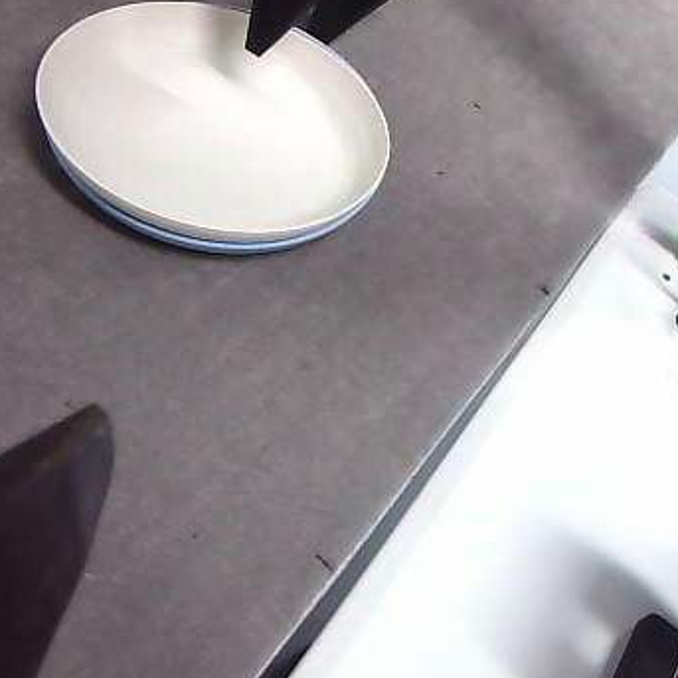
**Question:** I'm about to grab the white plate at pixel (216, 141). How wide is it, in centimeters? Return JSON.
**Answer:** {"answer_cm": 20.0}

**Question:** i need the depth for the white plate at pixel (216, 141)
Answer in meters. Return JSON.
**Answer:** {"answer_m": 0.545}

